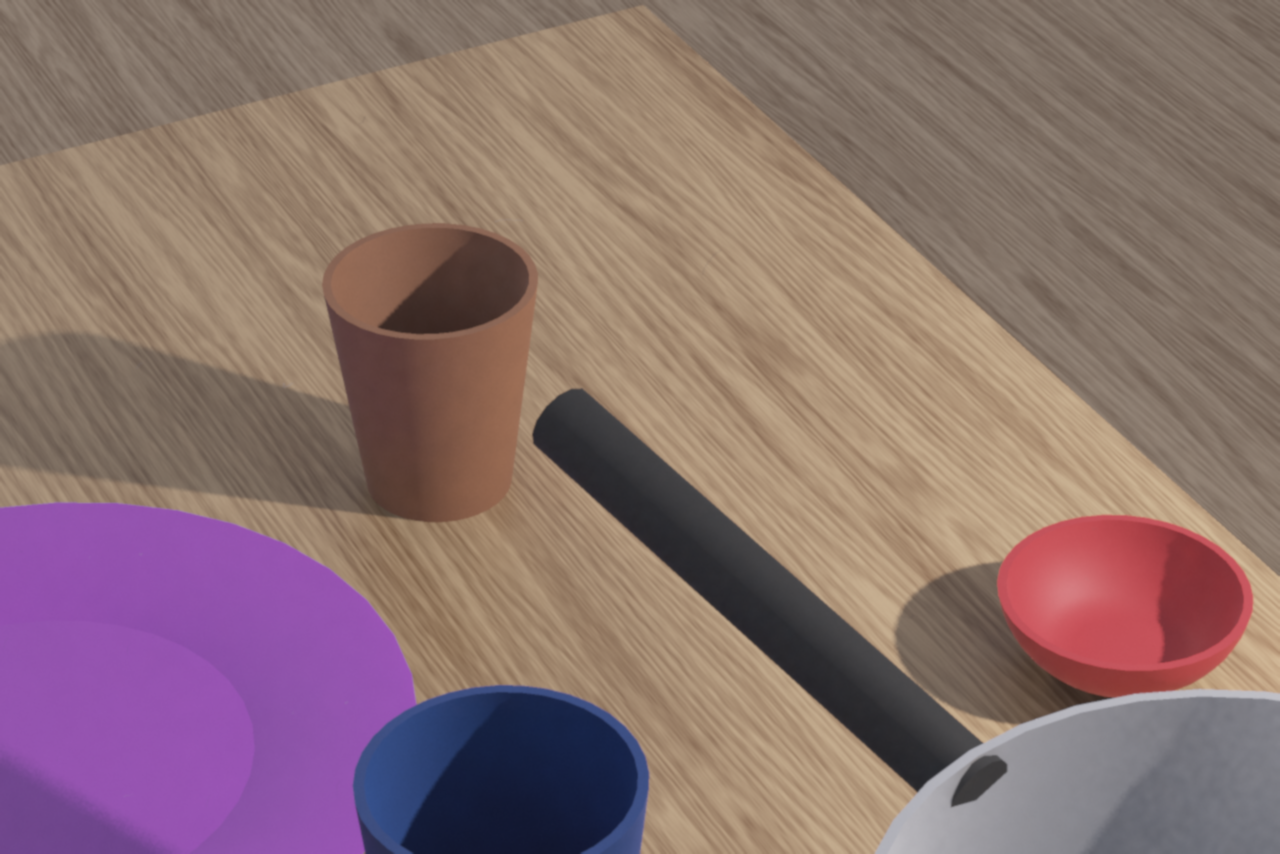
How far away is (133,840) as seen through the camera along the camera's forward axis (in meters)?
1.028

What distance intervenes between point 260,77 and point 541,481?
5.427 ft

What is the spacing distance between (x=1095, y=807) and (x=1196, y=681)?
181 millimetres

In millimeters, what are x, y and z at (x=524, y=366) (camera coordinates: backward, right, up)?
(-1149, -39, 20)

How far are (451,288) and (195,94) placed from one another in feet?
5.350

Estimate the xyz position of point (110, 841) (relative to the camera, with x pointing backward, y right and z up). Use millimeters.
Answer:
(-1028, -160, -125)

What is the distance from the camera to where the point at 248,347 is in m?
1.255

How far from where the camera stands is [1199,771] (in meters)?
0.923

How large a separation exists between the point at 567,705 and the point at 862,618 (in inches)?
9.05

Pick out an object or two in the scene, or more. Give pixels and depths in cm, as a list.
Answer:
- cup (433, 385): 112.4 cm

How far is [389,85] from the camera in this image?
4.647 ft

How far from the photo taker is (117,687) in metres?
1.088

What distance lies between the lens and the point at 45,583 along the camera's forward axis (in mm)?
1125

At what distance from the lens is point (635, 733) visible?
1075 mm

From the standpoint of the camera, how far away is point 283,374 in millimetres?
1241

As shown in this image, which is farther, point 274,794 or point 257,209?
point 257,209

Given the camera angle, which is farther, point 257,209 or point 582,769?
point 257,209

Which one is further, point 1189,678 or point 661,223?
point 661,223
